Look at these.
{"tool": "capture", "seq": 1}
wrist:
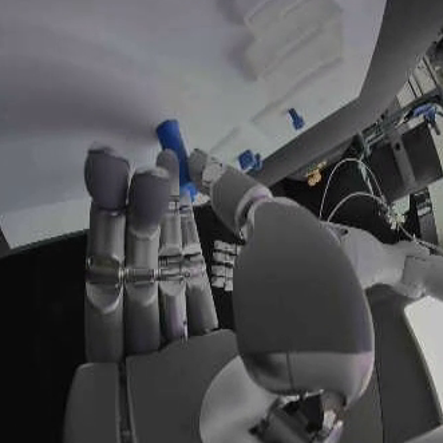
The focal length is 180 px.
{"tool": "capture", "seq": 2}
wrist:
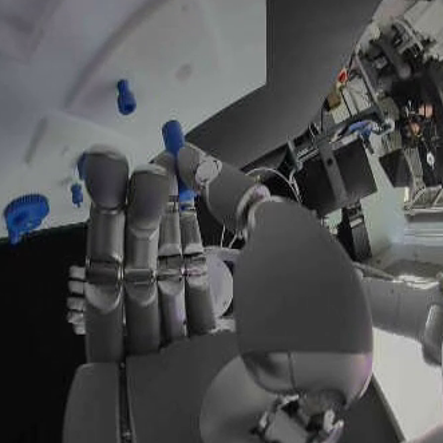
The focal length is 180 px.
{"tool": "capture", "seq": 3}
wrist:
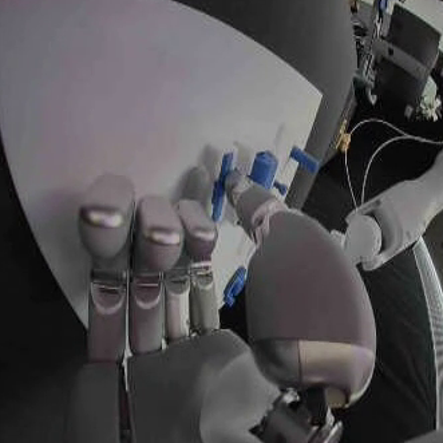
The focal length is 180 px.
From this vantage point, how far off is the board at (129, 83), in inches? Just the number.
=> 2.5
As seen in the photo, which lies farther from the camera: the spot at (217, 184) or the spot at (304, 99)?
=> spot at (304, 99)
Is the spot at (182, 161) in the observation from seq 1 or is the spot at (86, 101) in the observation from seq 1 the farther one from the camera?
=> spot at (182, 161) in the observation from seq 1
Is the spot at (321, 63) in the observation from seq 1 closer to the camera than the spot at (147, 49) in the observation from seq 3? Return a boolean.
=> false
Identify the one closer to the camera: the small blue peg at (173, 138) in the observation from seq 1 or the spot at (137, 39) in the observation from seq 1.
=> spot at (137, 39) in the observation from seq 1
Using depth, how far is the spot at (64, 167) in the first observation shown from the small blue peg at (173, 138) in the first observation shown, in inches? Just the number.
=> 3.3
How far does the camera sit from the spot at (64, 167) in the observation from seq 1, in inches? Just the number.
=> 3.8
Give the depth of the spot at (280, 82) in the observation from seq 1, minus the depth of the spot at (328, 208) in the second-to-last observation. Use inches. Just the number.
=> -36.3
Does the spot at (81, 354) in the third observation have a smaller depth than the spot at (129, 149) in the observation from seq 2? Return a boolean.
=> true
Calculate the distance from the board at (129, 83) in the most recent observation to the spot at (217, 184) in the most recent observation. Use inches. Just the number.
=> 3.4
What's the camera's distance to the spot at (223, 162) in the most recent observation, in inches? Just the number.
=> 5.1
